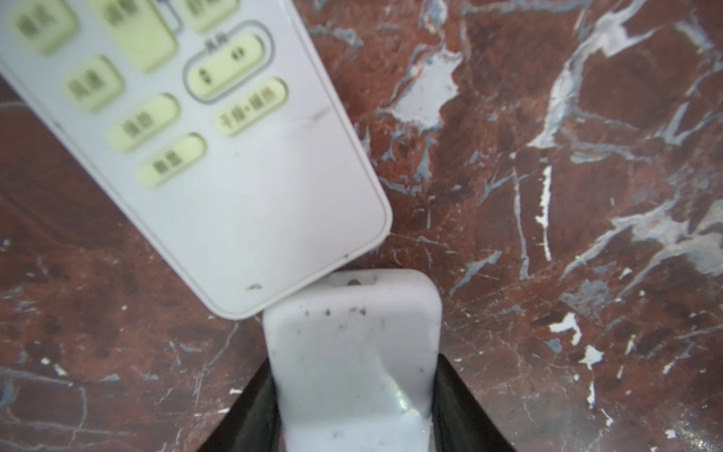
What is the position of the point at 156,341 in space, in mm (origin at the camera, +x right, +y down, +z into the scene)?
(-72, 39, 90)

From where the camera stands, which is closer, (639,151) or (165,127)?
(165,127)

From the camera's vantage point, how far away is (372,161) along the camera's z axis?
0.244 ft

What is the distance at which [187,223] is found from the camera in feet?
0.198

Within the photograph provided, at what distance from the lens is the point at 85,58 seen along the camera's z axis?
0.159 ft

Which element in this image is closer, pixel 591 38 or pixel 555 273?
pixel 591 38

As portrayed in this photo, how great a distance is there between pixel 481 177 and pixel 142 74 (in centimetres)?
8.7

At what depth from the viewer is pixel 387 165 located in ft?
0.246

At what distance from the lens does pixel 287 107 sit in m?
0.054

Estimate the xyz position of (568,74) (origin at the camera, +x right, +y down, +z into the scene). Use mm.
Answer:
(58, -40, 71)

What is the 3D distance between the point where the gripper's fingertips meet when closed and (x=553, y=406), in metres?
0.097

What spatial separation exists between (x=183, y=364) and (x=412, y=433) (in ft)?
0.280

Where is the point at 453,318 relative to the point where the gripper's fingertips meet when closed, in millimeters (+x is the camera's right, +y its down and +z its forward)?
(36, -18, 1)

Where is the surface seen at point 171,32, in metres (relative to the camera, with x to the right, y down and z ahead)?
(-0.036, -0.034, 0.048)

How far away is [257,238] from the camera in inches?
2.47

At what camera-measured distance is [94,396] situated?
0.095 metres

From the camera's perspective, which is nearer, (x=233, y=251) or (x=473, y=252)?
(x=233, y=251)

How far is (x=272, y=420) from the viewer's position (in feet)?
0.257

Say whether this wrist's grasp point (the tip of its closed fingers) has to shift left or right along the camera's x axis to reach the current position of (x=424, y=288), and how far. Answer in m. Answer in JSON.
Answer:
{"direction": "right", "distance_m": 0.020}

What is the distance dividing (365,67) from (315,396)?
0.091 meters

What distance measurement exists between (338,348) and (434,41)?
0.273 ft

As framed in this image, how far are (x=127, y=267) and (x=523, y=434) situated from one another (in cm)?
17.8

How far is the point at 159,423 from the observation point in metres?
0.102

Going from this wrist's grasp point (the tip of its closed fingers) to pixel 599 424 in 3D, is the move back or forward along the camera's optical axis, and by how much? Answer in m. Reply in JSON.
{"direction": "forward", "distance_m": 0.030}

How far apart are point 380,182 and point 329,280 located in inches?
1.24
